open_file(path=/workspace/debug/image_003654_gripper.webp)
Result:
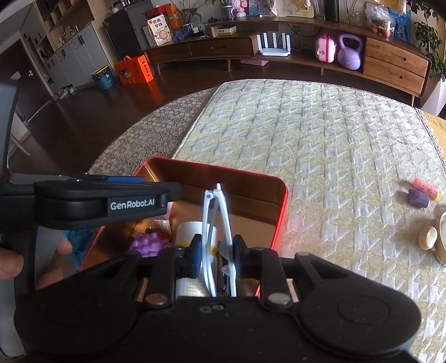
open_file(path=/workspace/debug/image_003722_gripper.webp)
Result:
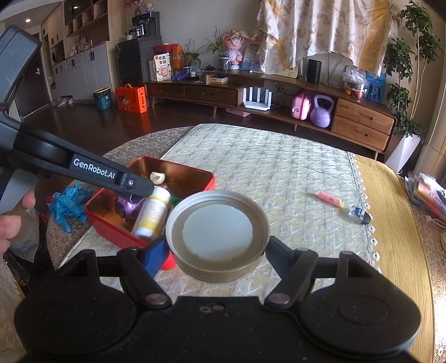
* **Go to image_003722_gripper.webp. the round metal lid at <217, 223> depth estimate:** 13.9 cm.
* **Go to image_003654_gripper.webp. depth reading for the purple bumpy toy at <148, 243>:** 19.9 cm.
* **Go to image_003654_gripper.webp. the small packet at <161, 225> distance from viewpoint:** 24.2 cm.
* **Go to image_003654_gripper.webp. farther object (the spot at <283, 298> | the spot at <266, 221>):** The spot at <266, 221>.
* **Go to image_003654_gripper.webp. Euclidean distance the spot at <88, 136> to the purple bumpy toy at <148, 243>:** 182.0 cm.
